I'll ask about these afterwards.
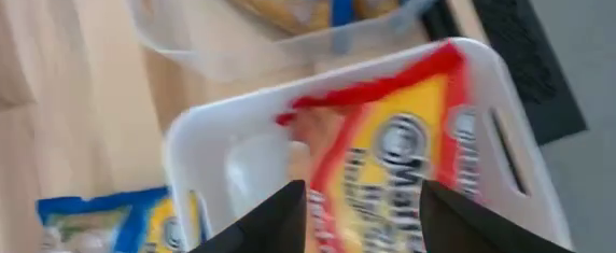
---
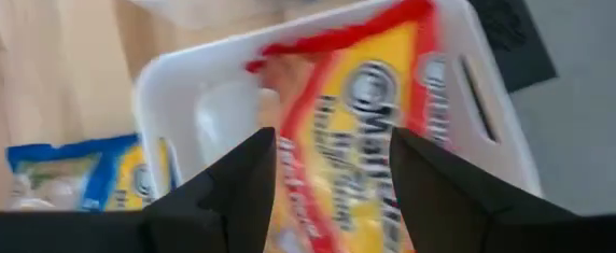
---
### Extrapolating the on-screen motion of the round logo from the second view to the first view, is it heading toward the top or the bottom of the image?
the bottom

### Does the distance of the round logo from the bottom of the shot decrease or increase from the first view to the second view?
increase

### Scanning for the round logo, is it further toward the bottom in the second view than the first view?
no

